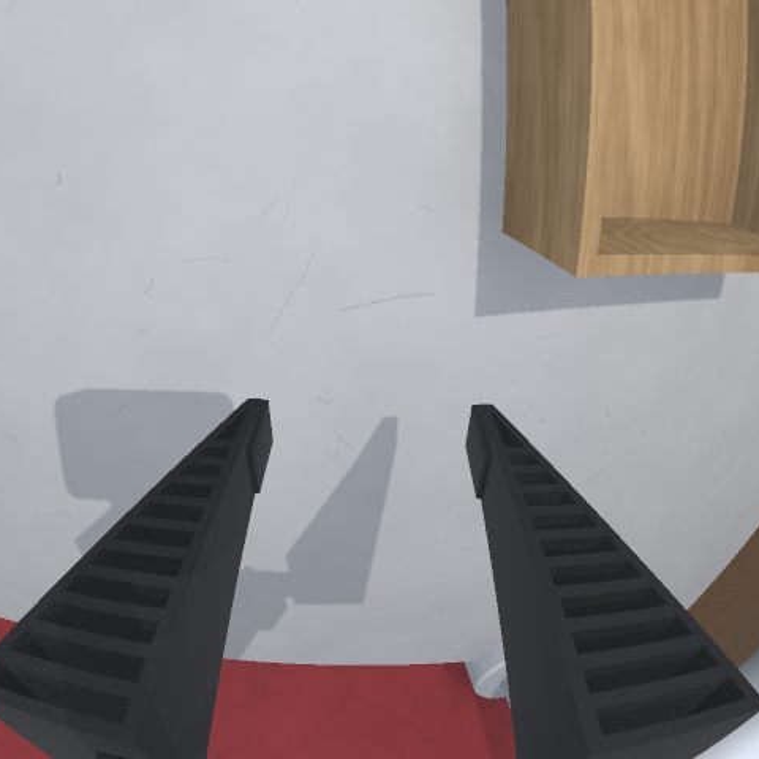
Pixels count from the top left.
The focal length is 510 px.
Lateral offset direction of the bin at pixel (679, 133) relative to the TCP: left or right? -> Right
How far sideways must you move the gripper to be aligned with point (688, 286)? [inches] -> Right by 6.6 in
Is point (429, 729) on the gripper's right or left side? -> Right
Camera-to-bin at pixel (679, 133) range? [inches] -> 7.2 in
